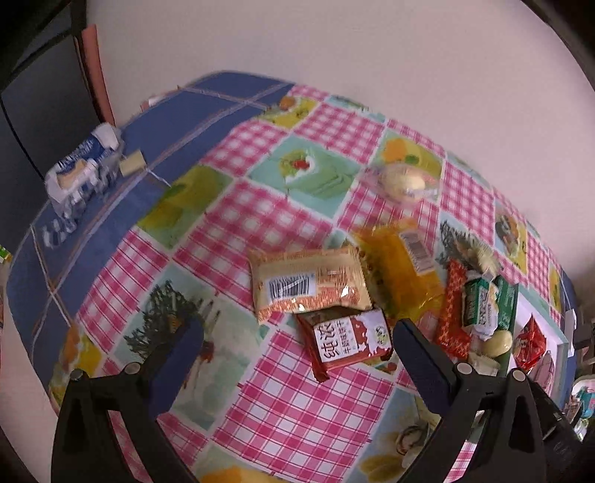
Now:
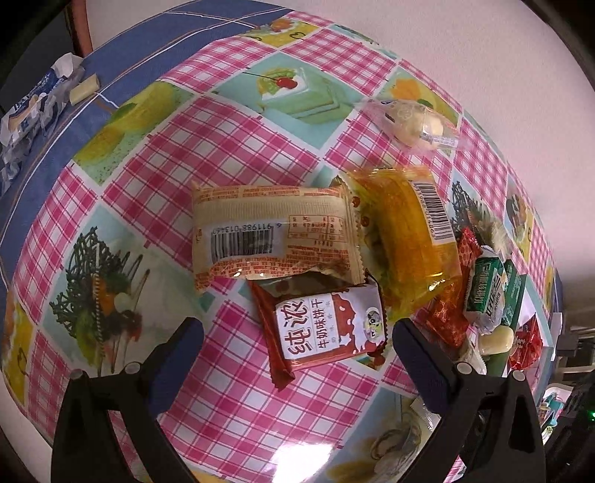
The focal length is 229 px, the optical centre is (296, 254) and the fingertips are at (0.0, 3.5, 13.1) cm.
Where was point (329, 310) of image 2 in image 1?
[348, 327]
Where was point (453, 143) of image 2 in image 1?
[432, 193]
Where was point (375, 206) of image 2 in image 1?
[376, 255]
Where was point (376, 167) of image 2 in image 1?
[375, 224]
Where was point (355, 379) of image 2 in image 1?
[375, 382]
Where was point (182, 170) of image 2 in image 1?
[236, 240]
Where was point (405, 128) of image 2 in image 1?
[394, 190]
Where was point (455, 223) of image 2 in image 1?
[444, 256]
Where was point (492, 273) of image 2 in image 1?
[478, 291]
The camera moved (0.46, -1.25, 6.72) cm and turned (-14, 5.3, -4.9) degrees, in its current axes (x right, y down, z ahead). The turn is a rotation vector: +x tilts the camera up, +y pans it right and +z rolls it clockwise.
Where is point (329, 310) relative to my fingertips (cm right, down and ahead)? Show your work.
Match in image 1: (348, 327)
Lens distortion: too large to triangulate
Depth ≈ 11.9 cm
Right of the camera = (x − centre x) × depth ÷ focal length = (329 − 296) × 11.9 ÷ 229 = 1.7 cm
Down from the camera = (y − centre y) × depth ÷ focal length = (310 − 254) × 11.9 ÷ 229 = 2.9 cm
From the fingertips = (right, down, depth) − fingertips = (1.7, 2.9, 11.9) − (0.0, 3.5, 13.1) = (1.7, -0.6, -1.2) cm
Would closing now pinch that exact spot? yes
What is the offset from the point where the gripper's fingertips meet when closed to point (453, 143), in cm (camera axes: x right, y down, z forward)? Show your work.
Match in image 1: (432, 193)
Lens distortion: too large to triangulate
Depth ≈ 16.4 cm
Right of the camera ≈ 15.2 cm
Down from the camera ≈ -10.8 cm
From the fingertips = (right, down, depth) − fingertips = (15.2, -10.8, 16.4) − (0.0, 3.5, 13.1) = (15.2, -14.3, 3.3) cm
Would closing now pinch that exact spot? no
